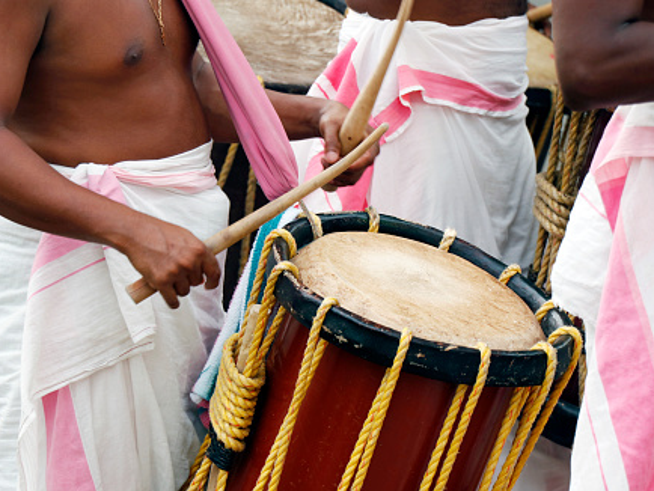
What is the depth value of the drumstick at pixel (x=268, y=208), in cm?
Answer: 153.4 centimeters
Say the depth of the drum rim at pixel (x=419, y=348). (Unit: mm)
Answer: 1391 millimeters
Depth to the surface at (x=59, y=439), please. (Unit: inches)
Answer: 62.9 inches
